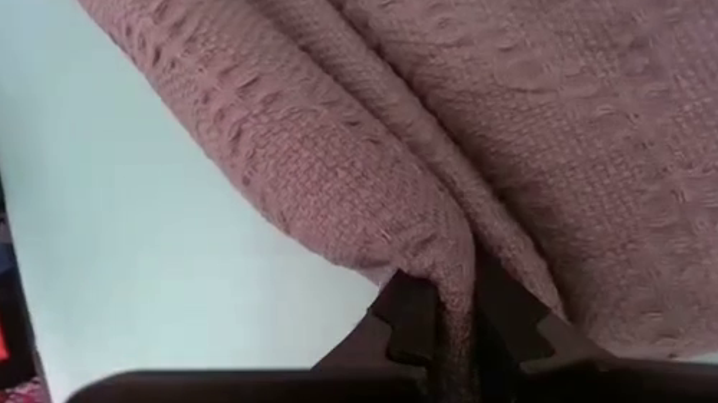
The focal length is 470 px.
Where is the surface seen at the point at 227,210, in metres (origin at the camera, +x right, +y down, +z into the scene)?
(-0.048, 0.003, 0.175)

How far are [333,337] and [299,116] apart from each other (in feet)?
0.27

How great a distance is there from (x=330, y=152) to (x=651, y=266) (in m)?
0.08

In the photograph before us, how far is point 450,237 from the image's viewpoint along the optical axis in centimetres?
9.3

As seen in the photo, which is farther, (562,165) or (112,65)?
(112,65)

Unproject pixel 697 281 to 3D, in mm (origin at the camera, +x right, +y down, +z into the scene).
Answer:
(75, 18, 97)

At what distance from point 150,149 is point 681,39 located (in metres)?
0.19

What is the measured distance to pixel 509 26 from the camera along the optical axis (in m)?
0.11

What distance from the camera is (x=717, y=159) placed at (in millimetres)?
92

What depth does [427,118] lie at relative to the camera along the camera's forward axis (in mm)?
118

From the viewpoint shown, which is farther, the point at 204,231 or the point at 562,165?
the point at 204,231

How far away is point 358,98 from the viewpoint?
121 mm

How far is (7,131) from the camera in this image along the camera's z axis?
0.25 meters

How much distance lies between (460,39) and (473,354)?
0.248ft

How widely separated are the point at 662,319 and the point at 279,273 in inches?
4.58

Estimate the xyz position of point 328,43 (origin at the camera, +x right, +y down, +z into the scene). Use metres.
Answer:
(-0.008, -0.043, 0.125)

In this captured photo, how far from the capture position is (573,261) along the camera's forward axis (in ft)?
0.36

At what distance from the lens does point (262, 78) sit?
0.11 meters

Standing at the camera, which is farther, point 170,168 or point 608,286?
point 170,168

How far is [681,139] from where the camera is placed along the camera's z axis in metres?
0.10

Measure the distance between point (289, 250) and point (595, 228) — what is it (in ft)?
0.32
